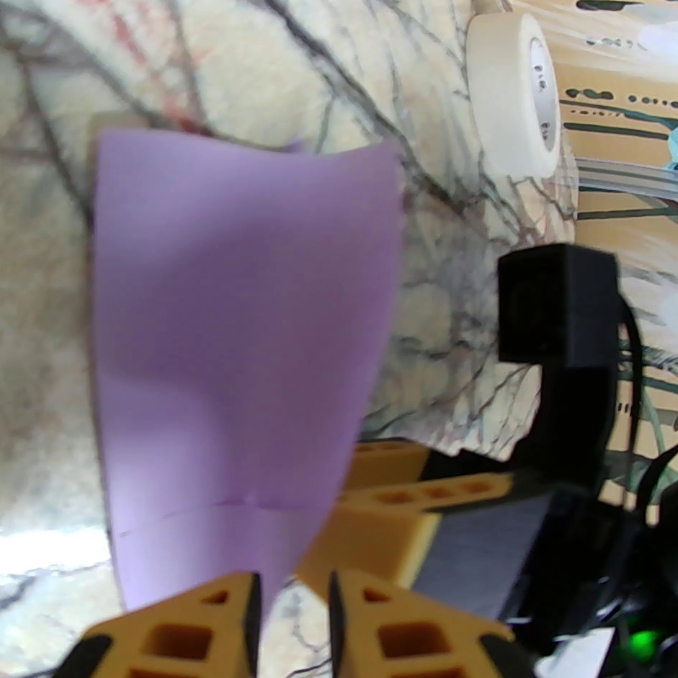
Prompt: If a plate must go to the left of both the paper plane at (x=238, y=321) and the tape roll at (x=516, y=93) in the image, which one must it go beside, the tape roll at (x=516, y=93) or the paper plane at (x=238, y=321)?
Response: the paper plane

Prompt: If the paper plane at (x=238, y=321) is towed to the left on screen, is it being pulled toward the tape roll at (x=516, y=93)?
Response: no

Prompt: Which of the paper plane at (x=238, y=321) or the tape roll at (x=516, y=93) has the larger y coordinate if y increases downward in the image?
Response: the paper plane

